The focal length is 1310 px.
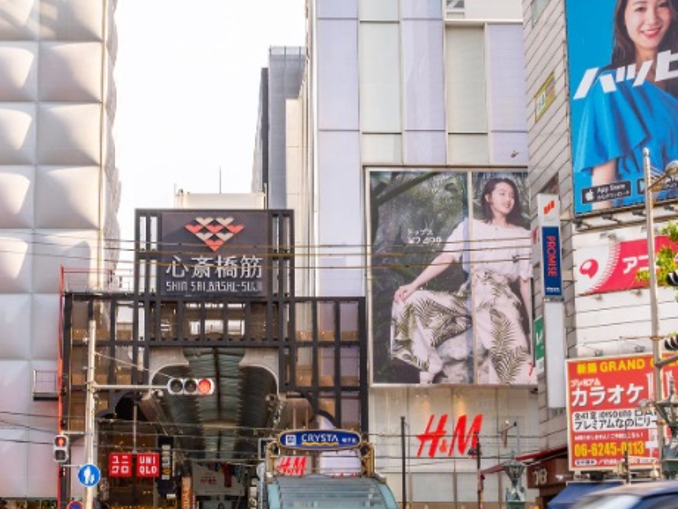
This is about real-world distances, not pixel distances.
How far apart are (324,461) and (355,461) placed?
1.40 m

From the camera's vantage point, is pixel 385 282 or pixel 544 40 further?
pixel 385 282

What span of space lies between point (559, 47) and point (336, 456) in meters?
21.4

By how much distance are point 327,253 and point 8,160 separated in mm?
15899

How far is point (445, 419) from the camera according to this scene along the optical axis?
200 ft

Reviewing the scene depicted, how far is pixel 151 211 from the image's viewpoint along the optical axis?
195 feet

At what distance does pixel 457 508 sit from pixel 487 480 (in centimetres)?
191

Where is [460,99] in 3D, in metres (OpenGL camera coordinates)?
(6.03, 7.70, -65.85)

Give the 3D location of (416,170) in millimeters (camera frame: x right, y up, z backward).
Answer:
(3687, 4024, -63209)

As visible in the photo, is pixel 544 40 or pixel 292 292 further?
pixel 292 292

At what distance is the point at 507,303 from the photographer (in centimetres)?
6070

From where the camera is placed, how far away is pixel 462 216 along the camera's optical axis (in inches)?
2443

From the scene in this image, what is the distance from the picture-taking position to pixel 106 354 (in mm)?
55313

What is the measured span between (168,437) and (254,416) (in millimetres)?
5105

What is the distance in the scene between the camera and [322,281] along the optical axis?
6296 centimetres

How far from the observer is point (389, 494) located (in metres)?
41.1

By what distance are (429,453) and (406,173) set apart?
524 inches

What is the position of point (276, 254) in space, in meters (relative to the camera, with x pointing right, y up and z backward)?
(-2.79, 0.00, -58.20)

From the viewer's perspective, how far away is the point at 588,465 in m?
41.8

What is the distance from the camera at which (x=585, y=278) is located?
45.2m
